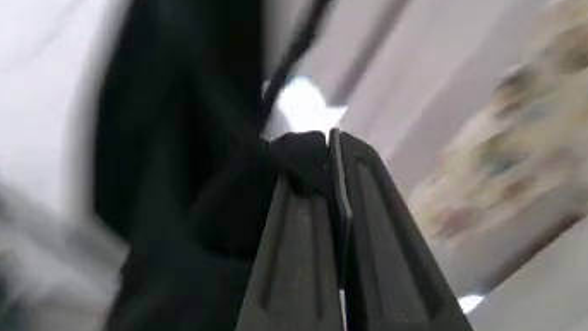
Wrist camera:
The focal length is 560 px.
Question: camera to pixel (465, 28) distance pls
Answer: In this image, the depth of pixel (465, 28) is roughly 117.3 centimetres.

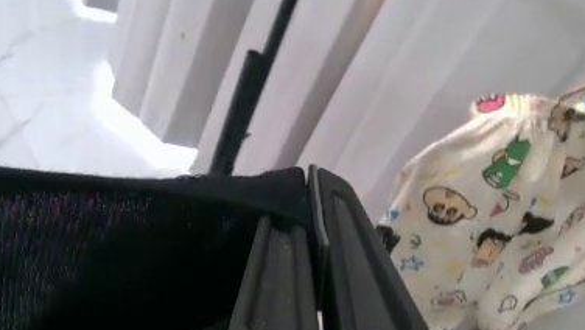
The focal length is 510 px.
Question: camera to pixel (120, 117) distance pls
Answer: In this image, the depth of pixel (120, 117) is roughly 156.8 centimetres.

